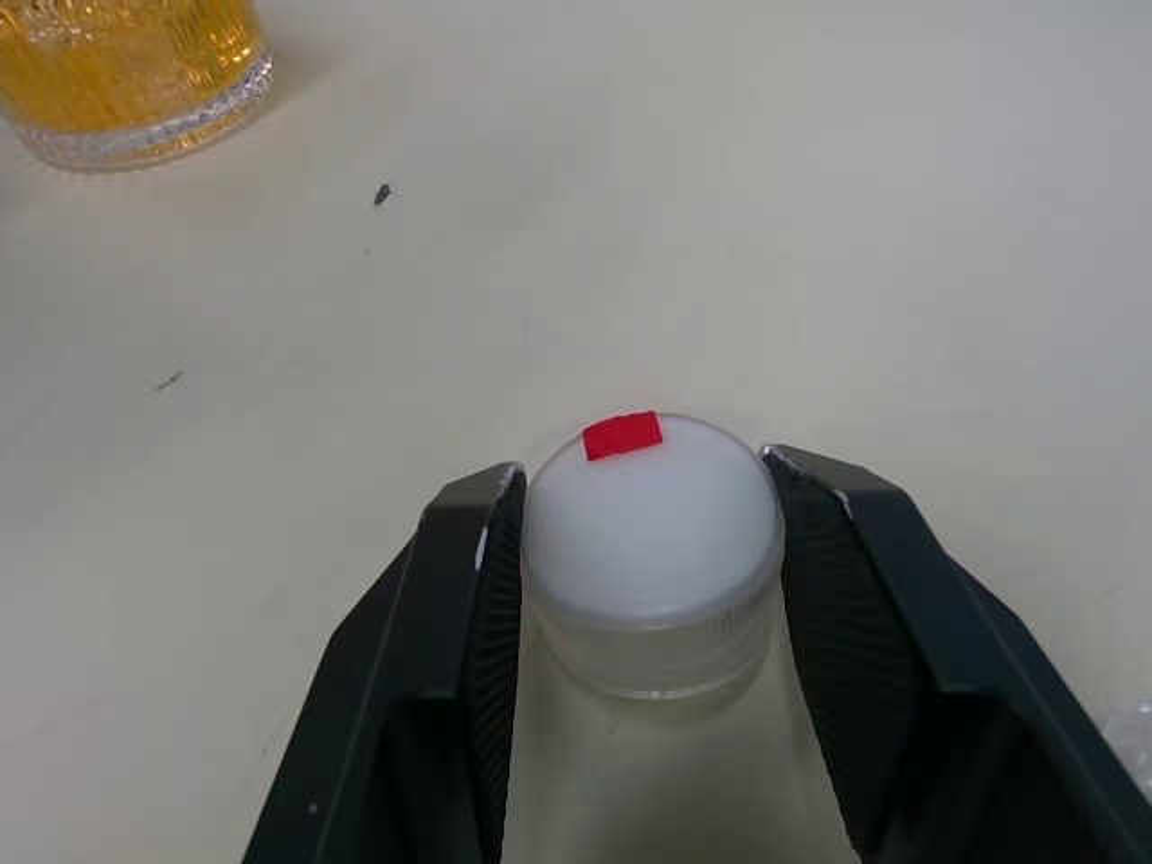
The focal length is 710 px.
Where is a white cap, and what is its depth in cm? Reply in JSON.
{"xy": [654, 522], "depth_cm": 8.6}
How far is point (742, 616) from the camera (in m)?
0.08
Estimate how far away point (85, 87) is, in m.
0.17
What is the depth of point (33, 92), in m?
0.17
